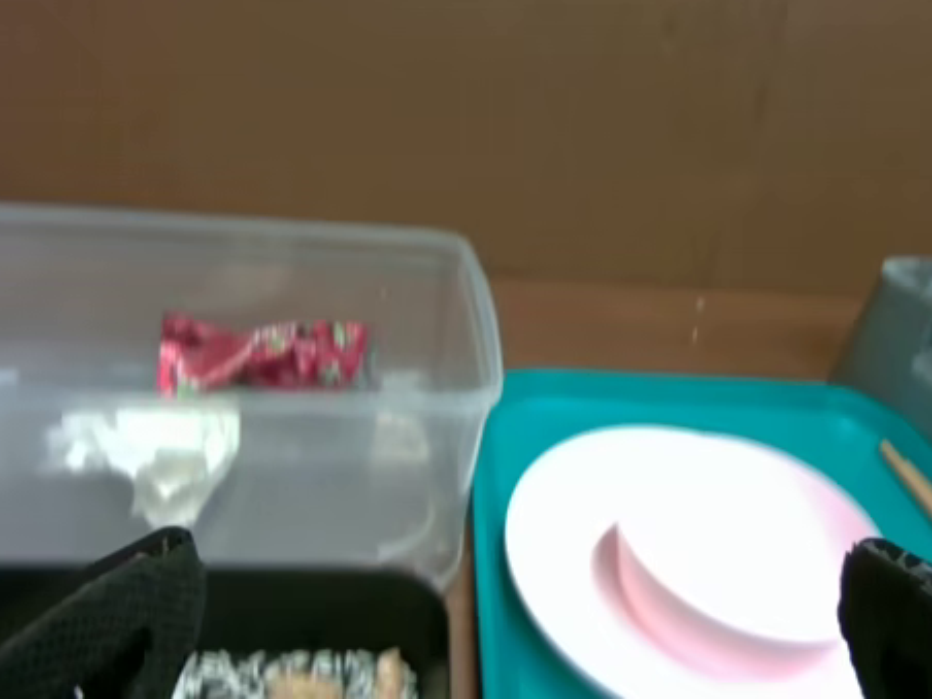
Looking at this photo, what's the depth of the round plate at pixel (572,495)? Answer: Depth: 34.9 cm.
From where this photo was taken, how far away is the red wrapper? Answer: That's 37.8 cm.
Which way is the round plate at pixel (572,495), left or right of the gripper jaws? Answer: The answer is right.
